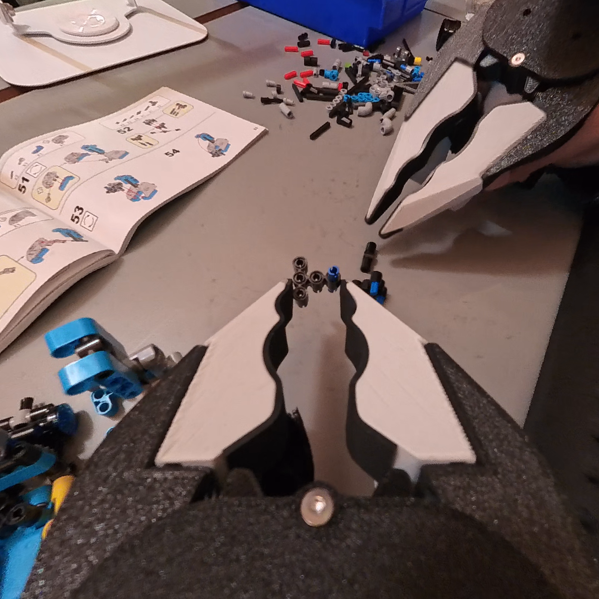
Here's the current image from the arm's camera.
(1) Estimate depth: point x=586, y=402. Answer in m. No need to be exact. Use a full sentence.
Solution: The camera is separated from point x=586, y=402 by 0.15 meters.
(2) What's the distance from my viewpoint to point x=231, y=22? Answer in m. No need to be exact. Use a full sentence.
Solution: The camera sees point x=231, y=22 at a depth of 0.42 meters.
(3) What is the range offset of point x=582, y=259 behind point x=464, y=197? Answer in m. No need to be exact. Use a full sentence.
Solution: Point x=582, y=259 sits deeper in the scene than point x=464, y=197, by 0.04 meters.
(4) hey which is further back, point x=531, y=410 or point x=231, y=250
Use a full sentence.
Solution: In terms of distance to the camera, between point x=531, y=410 and point x=231, y=250 the larger belongs to point x=231, y=250.
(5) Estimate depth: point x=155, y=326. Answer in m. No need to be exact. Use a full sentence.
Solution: The z-distance from the camera to point x=155, y=326 is 0.19 meters.
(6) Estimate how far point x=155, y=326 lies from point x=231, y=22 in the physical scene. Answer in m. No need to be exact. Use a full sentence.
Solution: The distance of point x=231, y=22 from point x=155, y=326 is about 0.45 meters.
